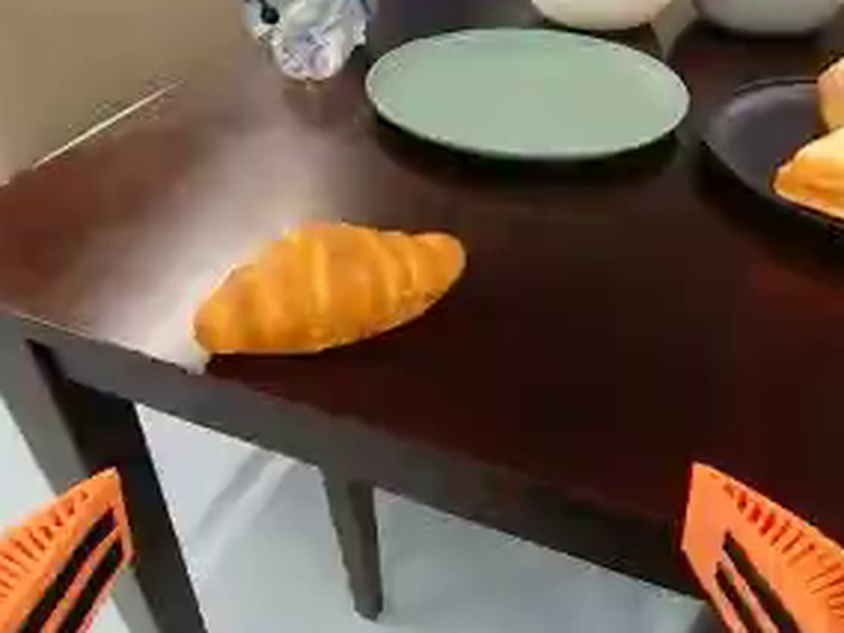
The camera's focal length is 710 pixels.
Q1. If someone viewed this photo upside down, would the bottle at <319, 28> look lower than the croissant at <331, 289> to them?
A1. yes

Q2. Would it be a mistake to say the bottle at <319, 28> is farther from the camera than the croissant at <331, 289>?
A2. no

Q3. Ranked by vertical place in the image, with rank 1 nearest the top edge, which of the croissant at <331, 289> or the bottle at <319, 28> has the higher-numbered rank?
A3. the croissant

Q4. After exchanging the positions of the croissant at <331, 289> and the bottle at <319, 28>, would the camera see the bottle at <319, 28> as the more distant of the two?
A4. no

